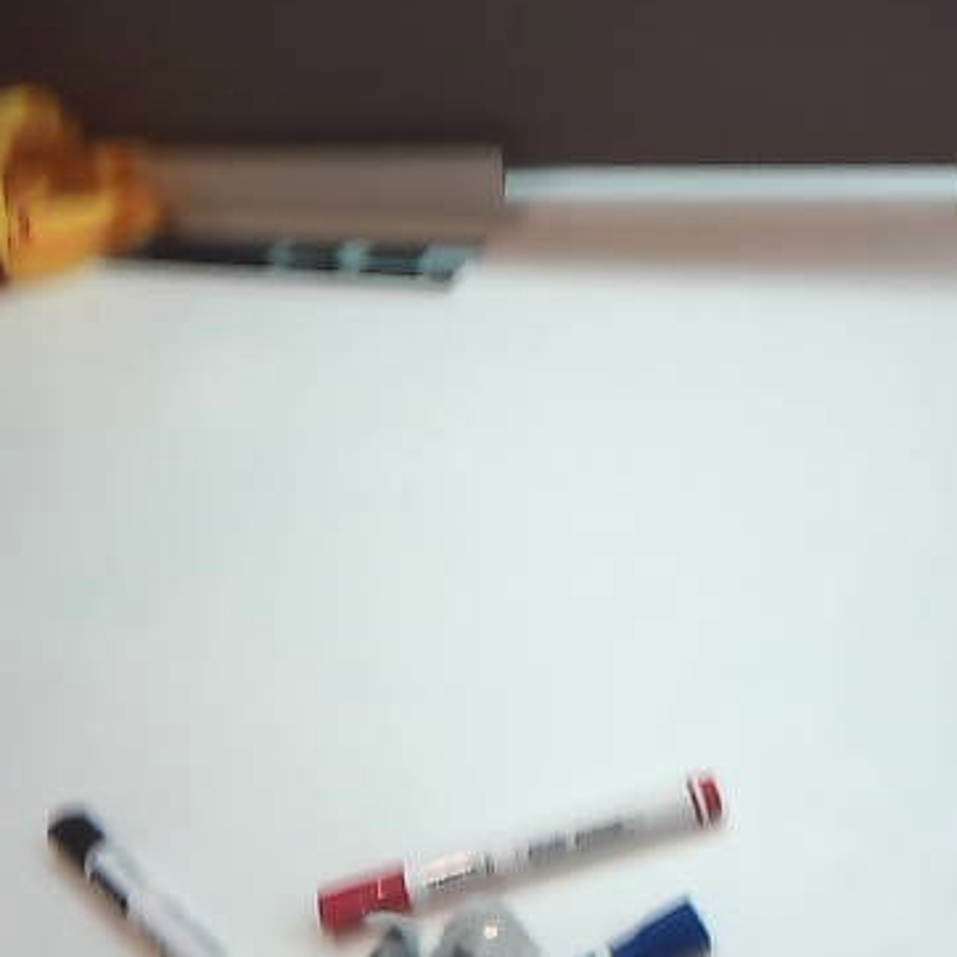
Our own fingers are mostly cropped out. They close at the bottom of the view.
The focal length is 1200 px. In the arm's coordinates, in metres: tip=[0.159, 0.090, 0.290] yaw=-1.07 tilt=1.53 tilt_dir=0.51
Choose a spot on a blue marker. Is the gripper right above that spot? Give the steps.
Blue marker: pixel (612, 955)
Going straight down, the gripper lands: below the image
Offset right in the image ≈ -0.026 m
Offset up in the image ≈ 0.174 m
Image right, in the arm's axes = (cos(yaw), sin(yaw)) = (cos(-1.07), sin(-1.07)) = (0.480, -0.877)
Image up, in the arm's axes = (-sin(yaw), cos(yaw)) = (0.877, 0.480)
Move = offset right * image right + offset up * image up = -0.026 * (0.480, -0.877) + 0.174 * (0.877, 0.480) = (0.140, 0.106) m
Target = tip + move = (0.159, 0.090) + (0.140, 0.106) = (0.299, 0.196) m
Distance to move = sqrt(0.140^2 + 0.106^2) = 0.176 m
Lined up (within 0.02 m)? 0.176 >= 0.02, so no
